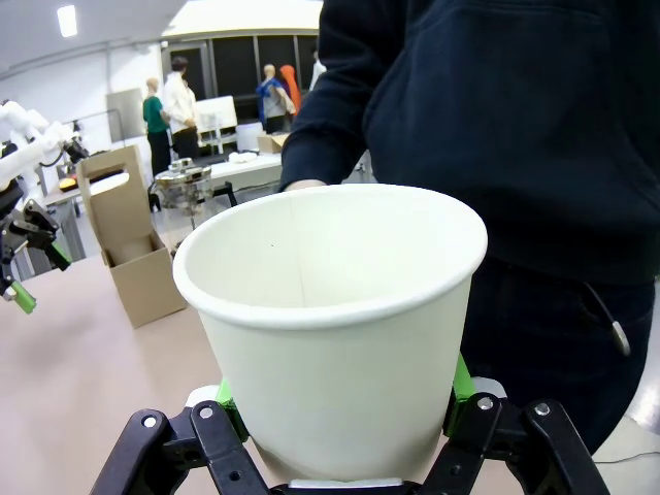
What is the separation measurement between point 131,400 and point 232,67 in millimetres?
6786

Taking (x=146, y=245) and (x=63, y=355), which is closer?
(x=63, y=355)

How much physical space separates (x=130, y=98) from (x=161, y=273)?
618.6 cm

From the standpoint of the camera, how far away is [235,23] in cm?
522.7

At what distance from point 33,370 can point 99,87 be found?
20.399 feet

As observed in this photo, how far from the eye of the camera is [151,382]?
1.154 feet

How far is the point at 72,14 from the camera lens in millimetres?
2927

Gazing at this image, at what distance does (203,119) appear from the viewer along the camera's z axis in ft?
15.07

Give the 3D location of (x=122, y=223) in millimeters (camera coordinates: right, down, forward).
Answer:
(-299, -48, 486)

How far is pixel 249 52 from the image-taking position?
6.00 m

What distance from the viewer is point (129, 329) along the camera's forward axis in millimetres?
447

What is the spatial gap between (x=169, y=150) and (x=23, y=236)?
173.65 inches

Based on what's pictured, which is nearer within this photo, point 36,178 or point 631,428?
point 631,428

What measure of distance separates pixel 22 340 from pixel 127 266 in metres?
0.24

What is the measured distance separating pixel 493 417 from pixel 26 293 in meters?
0.44

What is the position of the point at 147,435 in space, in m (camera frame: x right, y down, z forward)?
(-0.051, 0.051, 0.089)

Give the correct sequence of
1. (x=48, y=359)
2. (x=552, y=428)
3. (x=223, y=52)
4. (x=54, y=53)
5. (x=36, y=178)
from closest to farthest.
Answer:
(x=552, y=428) < (x=48, y=359) < (x=36, y=178) < (x=54, y=53) < (x=223, y=52)

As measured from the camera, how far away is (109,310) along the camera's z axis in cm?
49.7

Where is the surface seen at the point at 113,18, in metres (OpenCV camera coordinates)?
(-2.843, -3.144, 3.653)

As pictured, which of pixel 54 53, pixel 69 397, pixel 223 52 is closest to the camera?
pixel 69 397

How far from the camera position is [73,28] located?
10.529 ft

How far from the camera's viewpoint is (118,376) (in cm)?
35.7

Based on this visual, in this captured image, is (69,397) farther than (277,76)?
No
